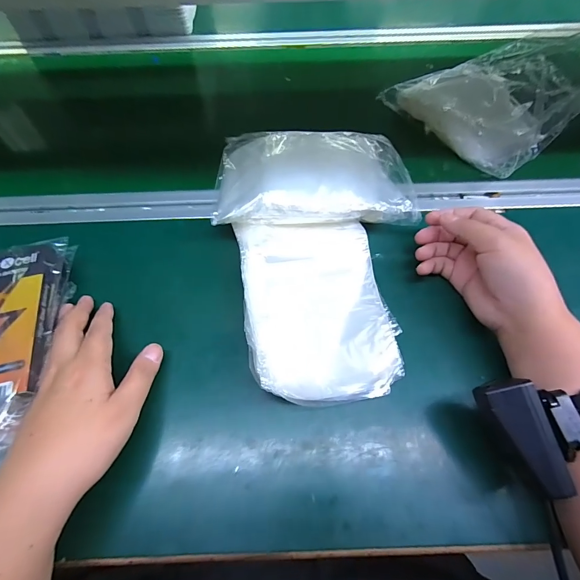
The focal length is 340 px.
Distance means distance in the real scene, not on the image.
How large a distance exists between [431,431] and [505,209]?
0.860 ft

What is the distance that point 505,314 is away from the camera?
0.879 feet

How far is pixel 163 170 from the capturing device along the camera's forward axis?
1009 millimetres

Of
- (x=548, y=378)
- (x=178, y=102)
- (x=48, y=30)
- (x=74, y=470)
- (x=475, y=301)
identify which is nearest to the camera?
(x=74, y=470)

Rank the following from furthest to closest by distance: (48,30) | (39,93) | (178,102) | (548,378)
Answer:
(178,102) > (39,93) > (48,30) > (548,378)

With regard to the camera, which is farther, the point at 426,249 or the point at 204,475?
the point at 426,249

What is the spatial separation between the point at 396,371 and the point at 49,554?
0.252m

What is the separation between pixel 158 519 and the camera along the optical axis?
0.241 metres

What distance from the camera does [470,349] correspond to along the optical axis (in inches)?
11.57

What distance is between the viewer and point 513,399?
8.57 inches

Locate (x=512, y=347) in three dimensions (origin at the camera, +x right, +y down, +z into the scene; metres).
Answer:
(0.172, 0.044, 0.266)

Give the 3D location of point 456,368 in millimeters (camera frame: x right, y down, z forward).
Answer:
(140, 66, 289)

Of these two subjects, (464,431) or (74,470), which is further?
(464,431)

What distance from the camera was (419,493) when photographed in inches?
9.73

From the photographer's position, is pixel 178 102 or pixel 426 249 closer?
pixel 426 249

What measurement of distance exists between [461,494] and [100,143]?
98.4cm

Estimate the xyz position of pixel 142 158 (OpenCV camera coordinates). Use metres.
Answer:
(-0.409, -0.366, 0.951)

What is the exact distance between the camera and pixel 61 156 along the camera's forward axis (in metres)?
0.801

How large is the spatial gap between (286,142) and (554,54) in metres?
0.458

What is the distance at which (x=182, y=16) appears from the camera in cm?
55.5

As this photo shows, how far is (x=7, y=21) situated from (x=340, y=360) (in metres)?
0.751

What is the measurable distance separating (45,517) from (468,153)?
49.3cm

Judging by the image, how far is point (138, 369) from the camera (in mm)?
268
